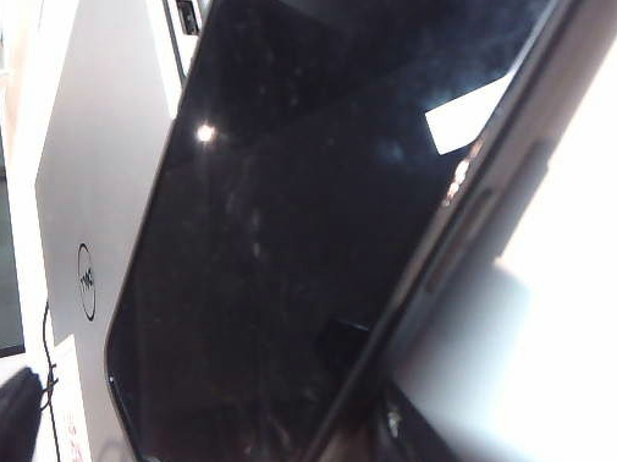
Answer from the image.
For the fingertips to be even with the phone at column 387, row 15, the arm must advance 0.025 m.
Relative to the jaws, the side-to-side position of the phone at column 387, row 15 is 0.029 m to the right.
For the jaws to point directly at the phone at column 387, row 15, the camera frame direction is up.
